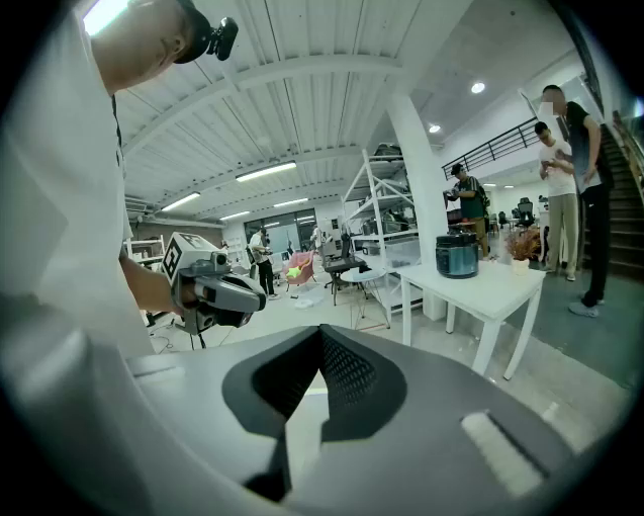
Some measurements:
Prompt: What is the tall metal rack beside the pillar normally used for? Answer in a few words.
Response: Storing things on shelves

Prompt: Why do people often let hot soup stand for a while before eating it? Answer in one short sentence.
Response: They let it cool so it doesn't burn their mouths.

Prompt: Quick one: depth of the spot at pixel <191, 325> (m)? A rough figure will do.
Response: About 0.2 m.

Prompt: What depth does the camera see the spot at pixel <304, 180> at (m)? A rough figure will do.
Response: About 4.3 m.

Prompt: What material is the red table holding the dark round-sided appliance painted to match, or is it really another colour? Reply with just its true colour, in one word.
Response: White

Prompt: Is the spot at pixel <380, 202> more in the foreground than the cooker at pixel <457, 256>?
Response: No.

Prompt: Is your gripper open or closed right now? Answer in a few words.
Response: Closed, with the fingertips together

